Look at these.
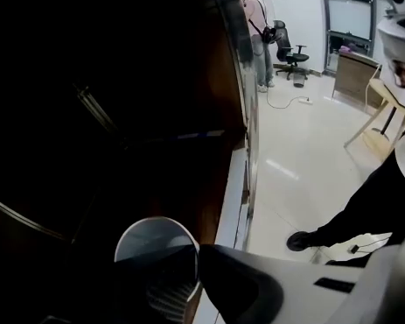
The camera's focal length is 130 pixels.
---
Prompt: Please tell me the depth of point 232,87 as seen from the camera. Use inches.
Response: 8.5 in

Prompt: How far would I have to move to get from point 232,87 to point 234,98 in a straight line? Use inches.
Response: 0.8 in

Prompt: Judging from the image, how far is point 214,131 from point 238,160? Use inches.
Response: 3.8 in

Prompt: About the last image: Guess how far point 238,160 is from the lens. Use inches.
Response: 8.7 in

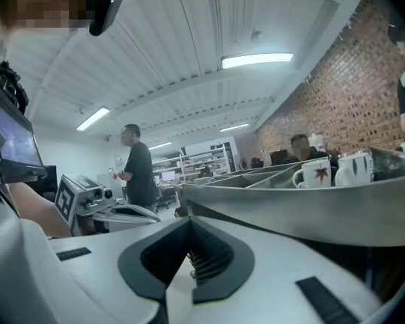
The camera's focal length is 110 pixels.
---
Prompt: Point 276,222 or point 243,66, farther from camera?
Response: point 243,66

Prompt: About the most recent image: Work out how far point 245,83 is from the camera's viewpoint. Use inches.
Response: 77.9 in

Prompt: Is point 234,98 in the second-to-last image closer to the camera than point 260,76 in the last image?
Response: yes

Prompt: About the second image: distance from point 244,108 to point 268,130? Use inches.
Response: 46.0 in

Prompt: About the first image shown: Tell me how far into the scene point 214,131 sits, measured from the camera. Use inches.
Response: 11.3 in

